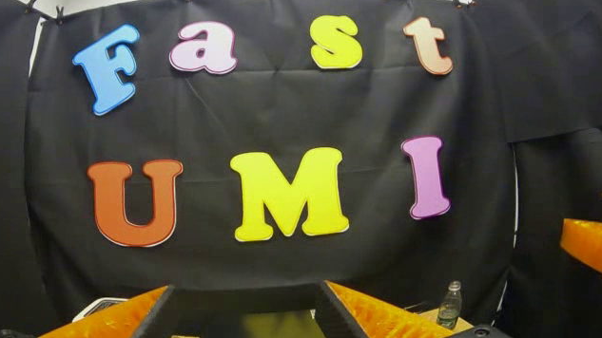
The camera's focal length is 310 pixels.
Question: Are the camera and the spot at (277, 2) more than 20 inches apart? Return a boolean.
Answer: True

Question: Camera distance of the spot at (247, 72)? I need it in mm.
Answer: 926 millimetres.

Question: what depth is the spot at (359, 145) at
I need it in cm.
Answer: 95.6 centimetres.

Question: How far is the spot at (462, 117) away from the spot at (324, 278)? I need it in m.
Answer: 0.808 metres.

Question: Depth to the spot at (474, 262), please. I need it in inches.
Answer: 37.4 inches.

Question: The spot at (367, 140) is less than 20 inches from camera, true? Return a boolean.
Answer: False

